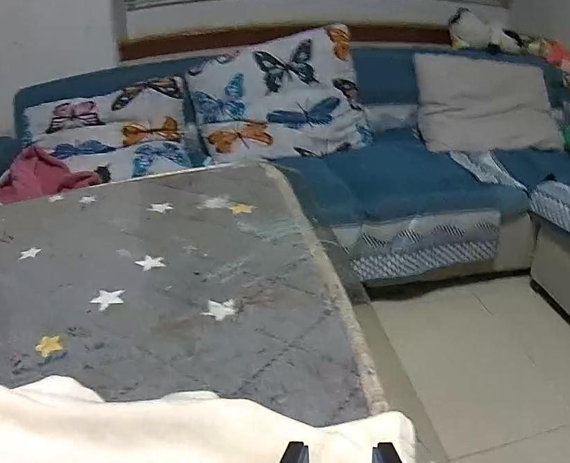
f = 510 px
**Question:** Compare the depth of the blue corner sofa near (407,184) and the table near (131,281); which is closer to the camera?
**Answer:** The table.

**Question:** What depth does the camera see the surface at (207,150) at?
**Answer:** ~1.79 meters.

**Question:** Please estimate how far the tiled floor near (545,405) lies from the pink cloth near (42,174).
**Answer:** ~1.58 meters.

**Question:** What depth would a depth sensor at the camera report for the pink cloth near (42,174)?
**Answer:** ~1.48 meters.

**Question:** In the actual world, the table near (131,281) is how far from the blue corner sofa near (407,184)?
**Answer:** ~1.23 meters.

